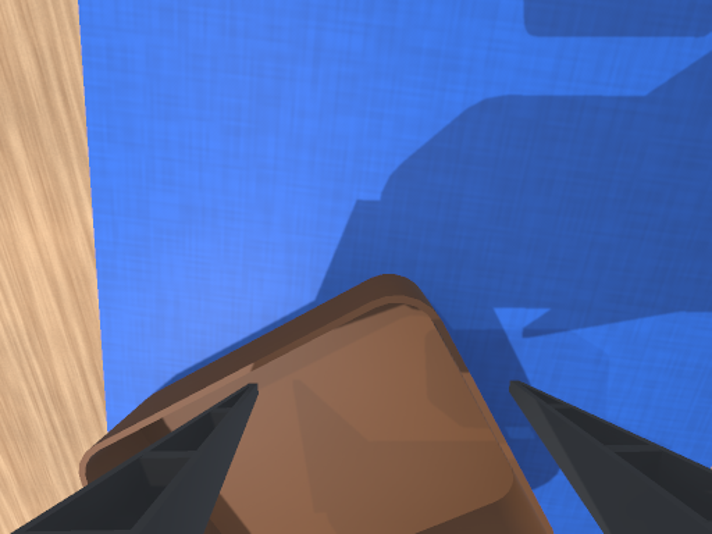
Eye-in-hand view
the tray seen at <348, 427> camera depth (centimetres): 12.2
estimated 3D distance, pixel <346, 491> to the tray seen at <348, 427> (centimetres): 3.3
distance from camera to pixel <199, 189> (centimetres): 10.7
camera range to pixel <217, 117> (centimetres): 10.1
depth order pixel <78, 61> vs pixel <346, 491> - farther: pixel <346, 491>
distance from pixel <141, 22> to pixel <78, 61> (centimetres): 2.7
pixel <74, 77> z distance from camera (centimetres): 10.1
